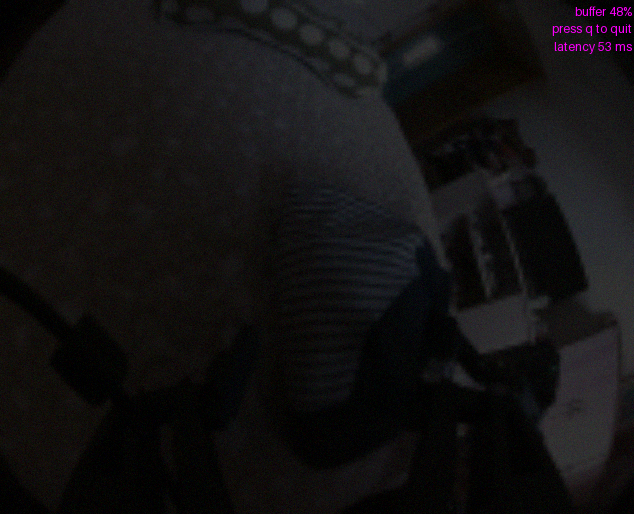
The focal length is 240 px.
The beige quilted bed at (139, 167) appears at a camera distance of 10.2 centimeters.
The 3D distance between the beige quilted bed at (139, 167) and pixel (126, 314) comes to 8.2 centimeters.
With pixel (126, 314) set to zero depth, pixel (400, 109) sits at 241.9 centimeters.
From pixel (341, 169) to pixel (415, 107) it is 301.8 centimeters.
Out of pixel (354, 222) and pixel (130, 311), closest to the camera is pixel (130, 311).
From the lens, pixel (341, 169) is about 24.9 centimeters away.
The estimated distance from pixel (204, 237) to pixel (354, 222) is 8.7 centimeters.
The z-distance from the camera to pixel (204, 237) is 12.4 centimeters.
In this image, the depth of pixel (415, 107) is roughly 232.9 centimeters.
